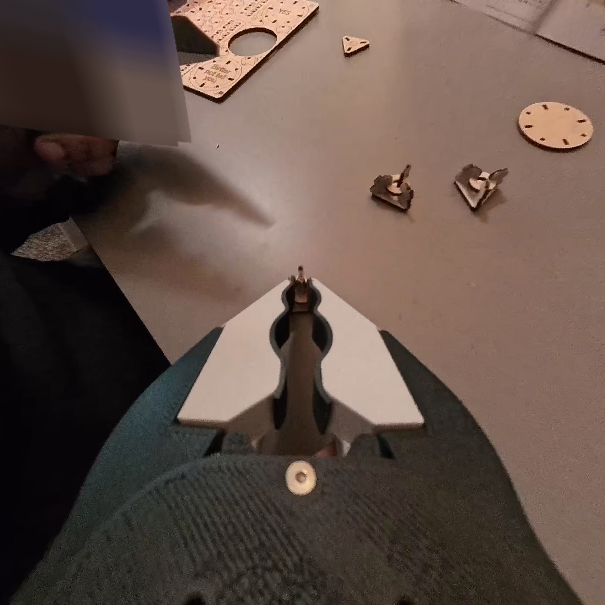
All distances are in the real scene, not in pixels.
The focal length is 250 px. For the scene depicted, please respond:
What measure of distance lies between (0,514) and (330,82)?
1.221 ft

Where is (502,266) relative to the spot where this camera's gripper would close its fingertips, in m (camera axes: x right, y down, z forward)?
(0.133, -0.010, 0.016)

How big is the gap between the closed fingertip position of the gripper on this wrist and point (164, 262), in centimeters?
10.8

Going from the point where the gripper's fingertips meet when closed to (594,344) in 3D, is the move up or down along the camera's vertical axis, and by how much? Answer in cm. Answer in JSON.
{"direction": "down", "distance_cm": 3.9}

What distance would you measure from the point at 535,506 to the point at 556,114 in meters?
0.283

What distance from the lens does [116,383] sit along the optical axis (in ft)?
0.512

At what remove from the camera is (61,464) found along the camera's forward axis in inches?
5.28

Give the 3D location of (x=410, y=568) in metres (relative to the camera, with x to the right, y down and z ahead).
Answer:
(0.017, 0.041, 0.040)

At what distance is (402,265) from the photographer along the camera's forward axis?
17.4cm

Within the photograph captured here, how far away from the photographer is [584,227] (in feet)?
0.571

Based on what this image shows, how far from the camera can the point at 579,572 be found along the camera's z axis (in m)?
0.114

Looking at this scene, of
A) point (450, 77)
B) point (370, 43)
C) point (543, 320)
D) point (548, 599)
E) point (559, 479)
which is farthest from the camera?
point (370, 43)

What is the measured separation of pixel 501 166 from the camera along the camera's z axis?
197 mm

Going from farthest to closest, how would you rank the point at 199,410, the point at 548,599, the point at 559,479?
the point at 559,479
the point at 199,410
the point at 548,599

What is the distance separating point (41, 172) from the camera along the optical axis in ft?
0.607

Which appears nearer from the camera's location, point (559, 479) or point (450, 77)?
point (559, 479)

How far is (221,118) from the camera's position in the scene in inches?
9.38

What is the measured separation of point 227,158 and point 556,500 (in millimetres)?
306

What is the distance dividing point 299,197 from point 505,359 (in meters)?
0.176

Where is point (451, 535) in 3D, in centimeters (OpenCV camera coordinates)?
(2.5, 3.9, 4.3)

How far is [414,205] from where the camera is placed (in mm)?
190

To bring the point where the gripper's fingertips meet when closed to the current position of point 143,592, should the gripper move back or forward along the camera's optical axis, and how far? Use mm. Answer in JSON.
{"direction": "back", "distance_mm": 115}

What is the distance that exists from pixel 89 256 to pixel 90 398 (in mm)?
134

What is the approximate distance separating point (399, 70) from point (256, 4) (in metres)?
0.200

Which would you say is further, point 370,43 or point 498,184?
point 370,43

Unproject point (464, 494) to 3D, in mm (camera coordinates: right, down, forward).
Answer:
(33, 39, 51)

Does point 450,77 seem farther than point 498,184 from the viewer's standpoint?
Yes
